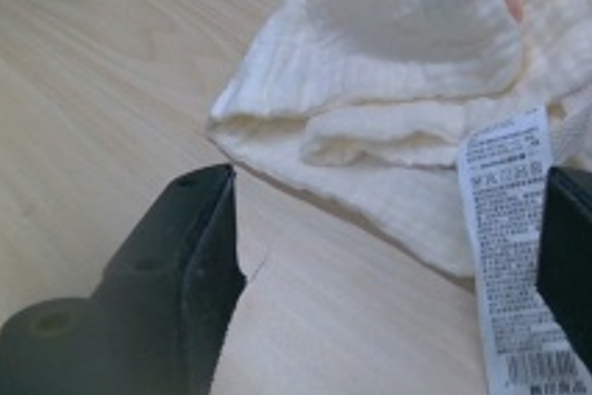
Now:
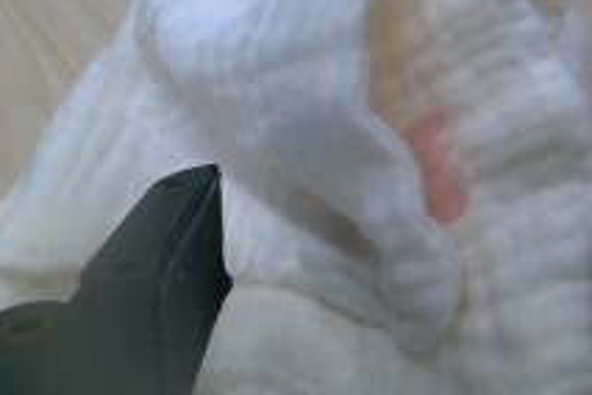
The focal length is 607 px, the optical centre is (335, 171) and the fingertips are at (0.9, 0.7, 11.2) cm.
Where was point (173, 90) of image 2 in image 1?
[334, 19]
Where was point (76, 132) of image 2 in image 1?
[269, 50]
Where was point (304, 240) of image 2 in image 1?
[428, 69]
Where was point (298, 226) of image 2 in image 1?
[424, 63]
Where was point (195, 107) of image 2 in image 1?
[356, 18]
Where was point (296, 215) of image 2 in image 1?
[422, 58]
